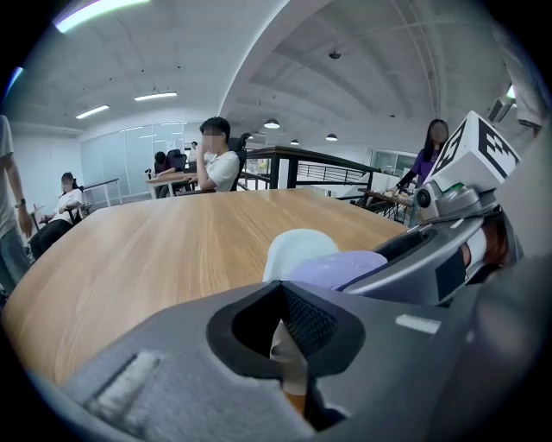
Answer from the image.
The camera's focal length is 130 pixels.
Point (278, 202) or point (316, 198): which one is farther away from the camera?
point (316, 198)
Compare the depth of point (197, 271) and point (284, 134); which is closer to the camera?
point (197, 271)
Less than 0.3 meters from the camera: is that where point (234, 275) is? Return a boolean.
True
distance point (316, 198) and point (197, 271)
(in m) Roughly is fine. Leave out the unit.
0.59
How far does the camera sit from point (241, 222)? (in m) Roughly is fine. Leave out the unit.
0.34
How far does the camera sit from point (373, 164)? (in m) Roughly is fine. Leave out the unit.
5.15
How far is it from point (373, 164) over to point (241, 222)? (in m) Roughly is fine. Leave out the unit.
7.15
